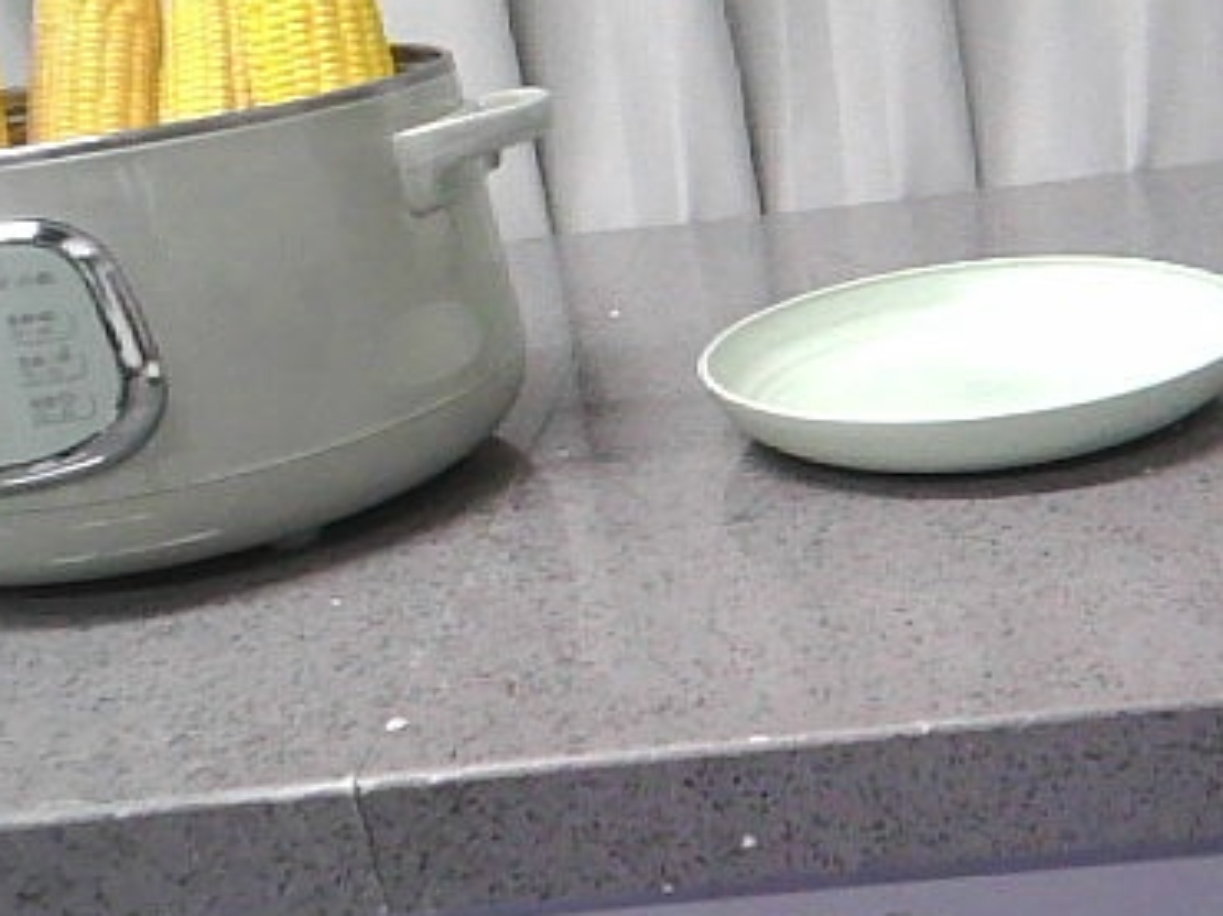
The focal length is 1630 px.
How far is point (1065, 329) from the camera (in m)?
0.630
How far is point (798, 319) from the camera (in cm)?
63.9
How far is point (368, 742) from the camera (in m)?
0.408
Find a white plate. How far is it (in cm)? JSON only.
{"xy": [1039, 355], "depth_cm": 61.7}
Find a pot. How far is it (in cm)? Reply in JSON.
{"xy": [186, 338], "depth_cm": 46.9}
